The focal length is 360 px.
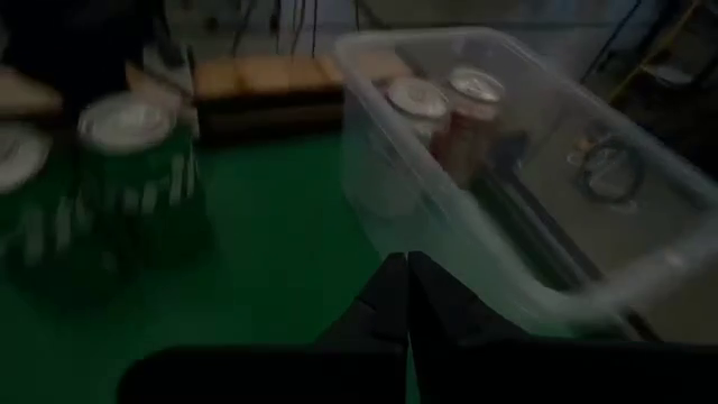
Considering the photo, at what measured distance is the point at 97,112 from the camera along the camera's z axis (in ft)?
0.73

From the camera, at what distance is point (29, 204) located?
0.641ft

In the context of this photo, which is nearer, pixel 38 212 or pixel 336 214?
pixel 38 212

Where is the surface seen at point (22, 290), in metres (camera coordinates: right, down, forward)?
(-0.209, 0.054, 0.225)

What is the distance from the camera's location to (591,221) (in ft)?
1.04

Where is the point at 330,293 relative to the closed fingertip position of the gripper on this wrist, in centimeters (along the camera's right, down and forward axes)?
(-3.5, 5.7, 19.7)

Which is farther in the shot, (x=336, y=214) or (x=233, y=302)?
(x=336, y=214)

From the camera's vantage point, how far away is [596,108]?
0.28 metres

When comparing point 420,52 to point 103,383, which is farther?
point 420,52

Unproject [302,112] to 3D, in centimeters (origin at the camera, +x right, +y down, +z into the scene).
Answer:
(-7.1, -11.0, 44.8)

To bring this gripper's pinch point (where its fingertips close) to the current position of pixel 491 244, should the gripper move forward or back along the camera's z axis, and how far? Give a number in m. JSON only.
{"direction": "forward", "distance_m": 0.061}

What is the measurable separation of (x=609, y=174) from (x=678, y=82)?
2.88 metres

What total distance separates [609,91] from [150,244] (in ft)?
9.42

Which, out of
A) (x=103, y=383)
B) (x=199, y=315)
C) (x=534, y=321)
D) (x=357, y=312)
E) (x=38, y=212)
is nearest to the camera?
(x=357, y=312)

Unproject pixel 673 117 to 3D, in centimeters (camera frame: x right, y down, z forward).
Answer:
(191.2, -52.3, 221.5)

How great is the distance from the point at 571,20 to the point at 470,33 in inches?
148.86

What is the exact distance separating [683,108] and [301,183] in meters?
2.79

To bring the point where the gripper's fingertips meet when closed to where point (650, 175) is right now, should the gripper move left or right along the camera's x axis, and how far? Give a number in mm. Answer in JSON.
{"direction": "right", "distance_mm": 194}

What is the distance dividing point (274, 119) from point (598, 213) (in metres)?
0.34

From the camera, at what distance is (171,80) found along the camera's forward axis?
16.69 inches

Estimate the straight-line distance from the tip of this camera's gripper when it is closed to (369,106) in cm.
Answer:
15.3

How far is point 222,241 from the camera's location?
323mm

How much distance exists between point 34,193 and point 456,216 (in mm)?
224

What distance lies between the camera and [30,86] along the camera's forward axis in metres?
0.28

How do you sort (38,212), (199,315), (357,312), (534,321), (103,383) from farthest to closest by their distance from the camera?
(199,315) > (103,383) > (38,212) > (534,321) > (357,312)

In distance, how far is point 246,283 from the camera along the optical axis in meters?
0.30

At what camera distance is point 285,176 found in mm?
388
